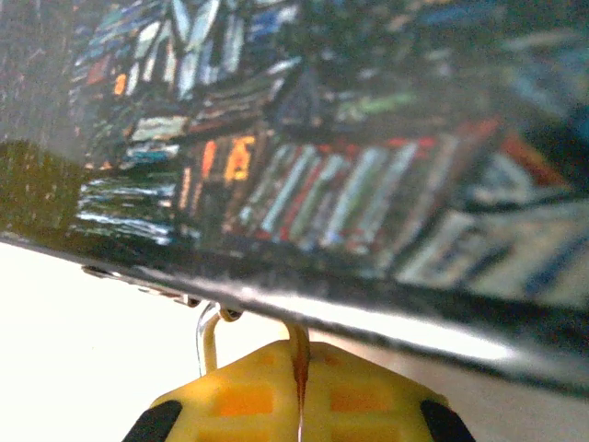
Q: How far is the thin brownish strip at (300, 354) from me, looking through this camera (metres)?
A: 0.081 metres
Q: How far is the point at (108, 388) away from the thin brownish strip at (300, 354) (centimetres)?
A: 15.7 centimetres
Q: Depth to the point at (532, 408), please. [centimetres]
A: 8.7 centimetres
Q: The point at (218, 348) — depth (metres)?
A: 0.148 metres
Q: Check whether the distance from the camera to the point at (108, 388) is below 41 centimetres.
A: yes
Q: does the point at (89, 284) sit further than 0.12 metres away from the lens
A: yes
